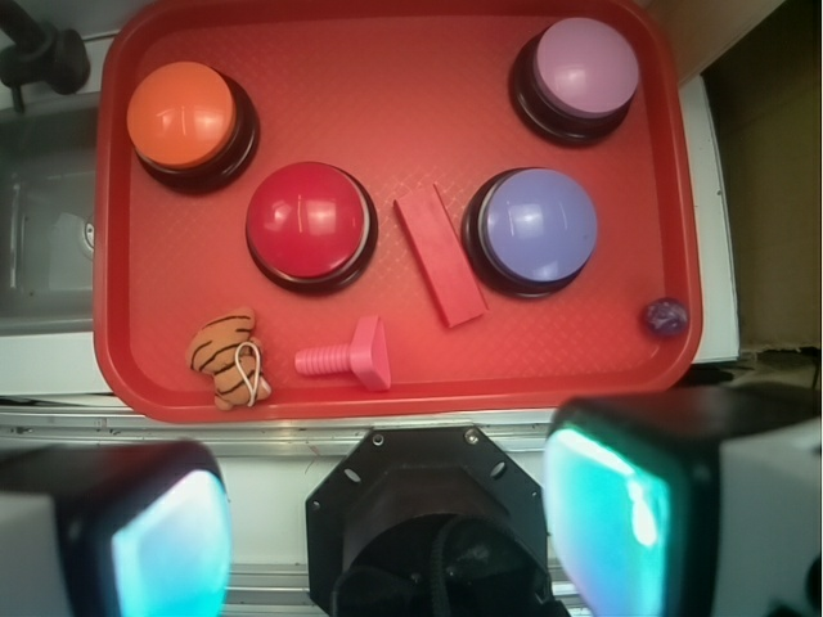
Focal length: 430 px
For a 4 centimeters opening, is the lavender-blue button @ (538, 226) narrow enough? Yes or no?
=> No
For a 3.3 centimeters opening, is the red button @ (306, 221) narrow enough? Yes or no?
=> No
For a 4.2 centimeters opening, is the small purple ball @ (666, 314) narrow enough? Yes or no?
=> Yes
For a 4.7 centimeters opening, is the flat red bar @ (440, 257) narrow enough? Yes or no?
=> Yes
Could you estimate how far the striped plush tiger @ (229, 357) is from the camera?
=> 25.1 centimeters
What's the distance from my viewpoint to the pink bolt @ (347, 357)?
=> 26.1 centimeters
